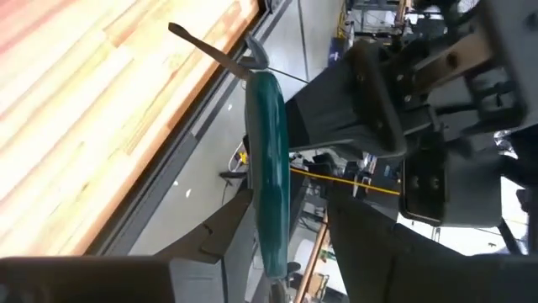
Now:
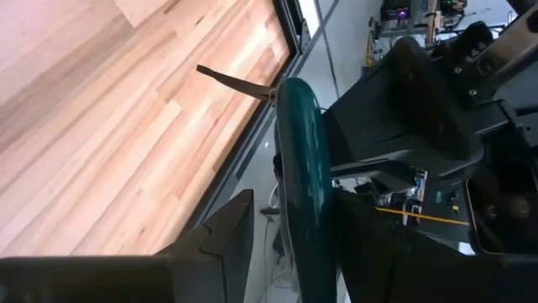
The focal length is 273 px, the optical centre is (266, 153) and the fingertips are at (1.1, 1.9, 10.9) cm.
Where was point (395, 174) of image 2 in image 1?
[347, 151]
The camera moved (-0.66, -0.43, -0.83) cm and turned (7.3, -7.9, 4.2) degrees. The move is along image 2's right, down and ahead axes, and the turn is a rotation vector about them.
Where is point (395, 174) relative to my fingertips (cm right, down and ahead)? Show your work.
In image 1: (347, 151)
Lens distortion: small
With the camera's turn undone = (347, 151) rotated by (-7.3, 7.9, -4.2) degrees = (392, 179)
Parallax in y = 179 - 174 = 5 px, too small to triangulate
Estimated depth ≈ 14.7 cm
Right of the camera = (x - centre x) * depth / focal length = (395 - 266) * 14.7 / 273 = 6.9 cm
Down from the camera = (y - centre y) * depth / focal length = (174 - 153) * 14.7 / 273 = 1.1 cm
Offset = (right, down, depth) - fingertips = (6.9, 1.1, 14.7) - (1.1, 1.9, 10.9) = (5.8, -0.8, 3.8) cm
Between the fingers? no
